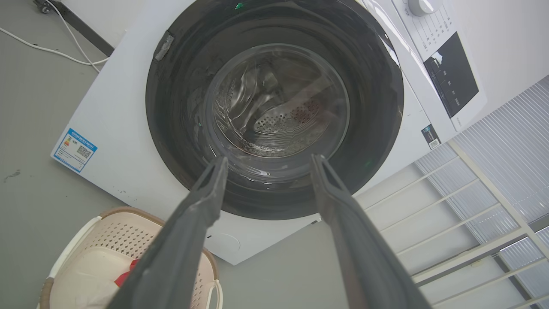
> In terms of distance from the camera, by what margin does the spot at pixel (273, 249) exceed the spot at pixel (51, 119)? No need to be exact. Write numbers in words.
Forty-one centimetres.
> Length of the straight line joining the spot at pixel (190, 70) and the spot at pixel (273, 249)? No need to be exact. Write numbers in words.
Eighty-seven centimetres.
> Is the camera closer to the spot at pixel (301, 177) than to the spot at pixel (400, 109)?
No.
> how far behind the spot at pixel (190, 70), depth-wise, is the spot at pixel (424, 145)? No need to be exact. Write numbers in words.
Eleven centimetres.
> From where this photo was taken, how far away is the spot at pixel (286, 244)? No need to be exact. Write numbers in words.
One hundred seven centimetres.
